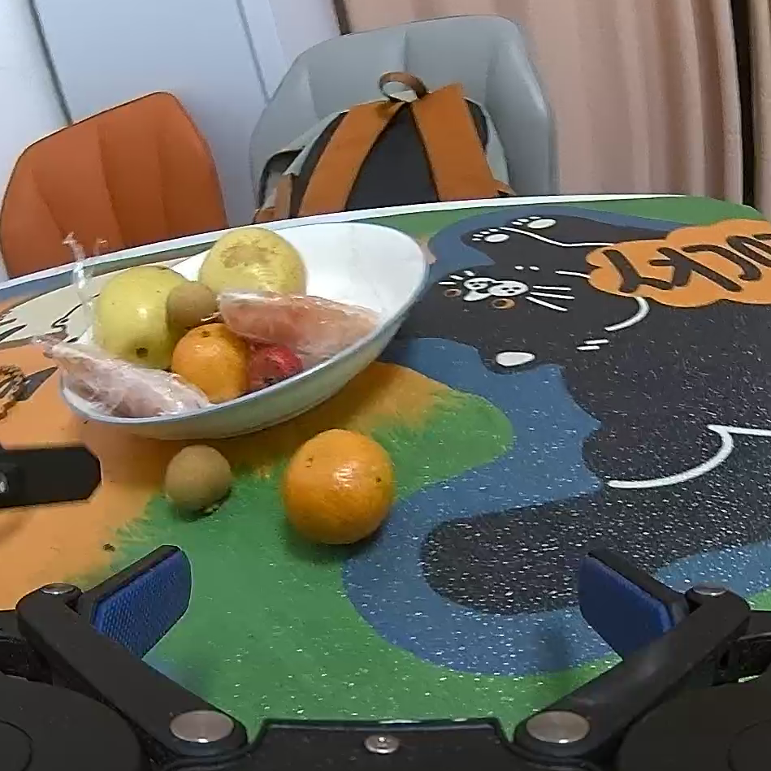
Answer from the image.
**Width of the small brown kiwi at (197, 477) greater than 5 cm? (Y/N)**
N

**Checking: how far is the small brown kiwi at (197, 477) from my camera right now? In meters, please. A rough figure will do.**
Estimated at 0.23 m.

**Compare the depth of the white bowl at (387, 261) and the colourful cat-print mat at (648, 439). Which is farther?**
Probably the white bowl.

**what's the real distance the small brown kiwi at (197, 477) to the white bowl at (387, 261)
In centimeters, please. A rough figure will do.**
Around 17 cm.

